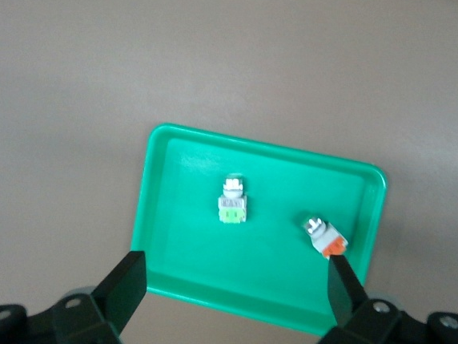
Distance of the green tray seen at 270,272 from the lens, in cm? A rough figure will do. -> 46 cm
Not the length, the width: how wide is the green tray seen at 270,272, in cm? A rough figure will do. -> 34 cm
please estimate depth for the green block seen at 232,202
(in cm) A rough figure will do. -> 43 cm
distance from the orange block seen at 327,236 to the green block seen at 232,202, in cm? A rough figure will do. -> 14 cm
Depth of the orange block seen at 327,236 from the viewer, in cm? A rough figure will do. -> 42 cm
